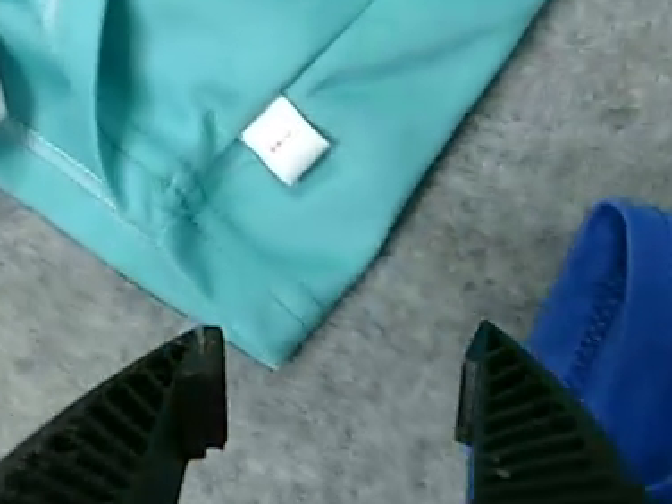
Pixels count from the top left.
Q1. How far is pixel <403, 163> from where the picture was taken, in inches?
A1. Looks like 7.7 in.

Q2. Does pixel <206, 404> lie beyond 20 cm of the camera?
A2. Nope

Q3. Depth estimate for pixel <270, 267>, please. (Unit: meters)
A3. The camera is 0.200 m from pixel <270, 267>.

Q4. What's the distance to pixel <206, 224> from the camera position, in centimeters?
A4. Maybe 20.2 cm.

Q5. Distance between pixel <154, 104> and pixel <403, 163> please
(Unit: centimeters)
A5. roughly 6.4 cm

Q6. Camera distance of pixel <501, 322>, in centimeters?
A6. 19.9 cm.

